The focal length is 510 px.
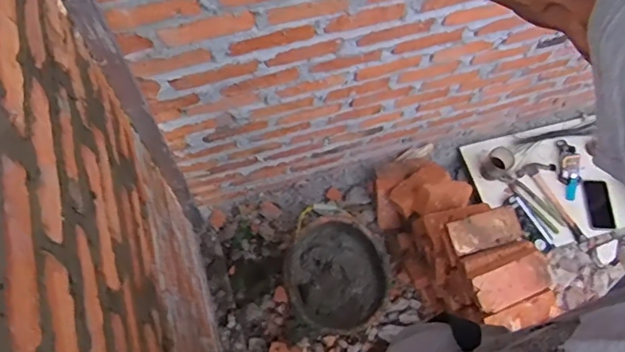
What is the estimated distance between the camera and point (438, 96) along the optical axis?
4.162 ft

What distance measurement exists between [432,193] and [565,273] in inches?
20.02

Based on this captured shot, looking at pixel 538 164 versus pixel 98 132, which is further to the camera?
pixel 538 164

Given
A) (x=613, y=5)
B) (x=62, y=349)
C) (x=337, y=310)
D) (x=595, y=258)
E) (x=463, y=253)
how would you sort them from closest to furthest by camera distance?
1. (x=613, y=5)
2. (x=62, y=349)
3. (x=463, y=253)
4. (x=337, y=310)
5. (x=595, y=258)

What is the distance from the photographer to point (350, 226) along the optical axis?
1.308 meters

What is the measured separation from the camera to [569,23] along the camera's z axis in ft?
1.025

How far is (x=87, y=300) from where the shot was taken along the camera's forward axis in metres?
0.437

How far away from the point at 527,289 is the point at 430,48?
0.527 m

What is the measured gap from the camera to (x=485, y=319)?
1.014m

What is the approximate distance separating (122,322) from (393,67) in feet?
2.546

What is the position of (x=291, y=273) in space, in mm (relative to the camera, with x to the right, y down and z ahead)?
(-51, 242, 1265)

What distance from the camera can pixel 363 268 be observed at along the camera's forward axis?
4.160ft

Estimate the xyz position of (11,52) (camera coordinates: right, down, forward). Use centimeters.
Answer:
(-24.2, -9.9, 41.1)

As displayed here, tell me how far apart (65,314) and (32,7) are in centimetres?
30.2

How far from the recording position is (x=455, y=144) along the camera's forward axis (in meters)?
1.533

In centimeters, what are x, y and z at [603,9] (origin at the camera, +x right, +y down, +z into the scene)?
(15.9, -9.1, 27.9)

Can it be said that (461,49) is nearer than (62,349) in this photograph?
No

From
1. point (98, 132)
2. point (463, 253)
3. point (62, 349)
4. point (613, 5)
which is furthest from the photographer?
point (463, 253)

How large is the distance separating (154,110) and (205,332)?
1.584 feet

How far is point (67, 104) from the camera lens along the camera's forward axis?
530mm

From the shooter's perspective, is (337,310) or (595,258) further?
(595,258)

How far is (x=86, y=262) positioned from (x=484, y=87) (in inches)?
44.12

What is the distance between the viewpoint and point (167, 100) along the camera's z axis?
935 mm
